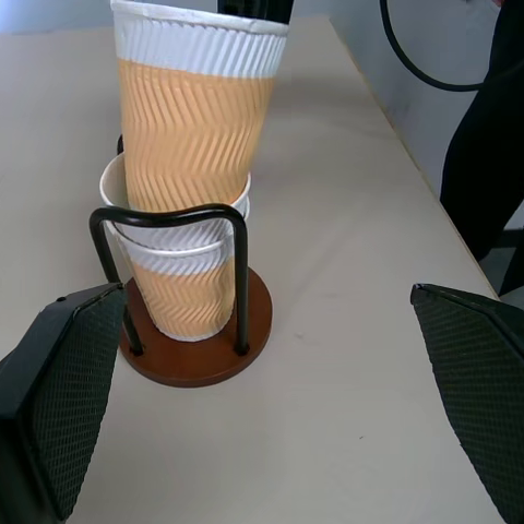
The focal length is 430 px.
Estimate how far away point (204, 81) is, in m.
0.154
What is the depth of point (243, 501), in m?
0.218
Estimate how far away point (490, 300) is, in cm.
8.3
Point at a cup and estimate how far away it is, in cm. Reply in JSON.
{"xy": [198, 70], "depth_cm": 15.2}
